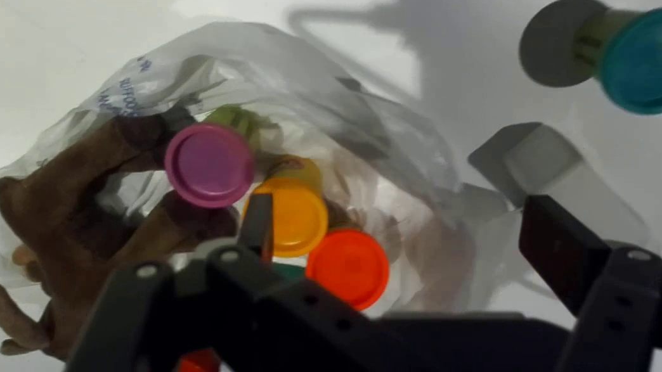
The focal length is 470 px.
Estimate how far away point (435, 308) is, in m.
0.27
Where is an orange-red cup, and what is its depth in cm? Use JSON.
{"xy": [349, 269], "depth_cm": 28.6}
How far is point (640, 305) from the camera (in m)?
0.09
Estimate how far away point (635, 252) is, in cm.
11.7
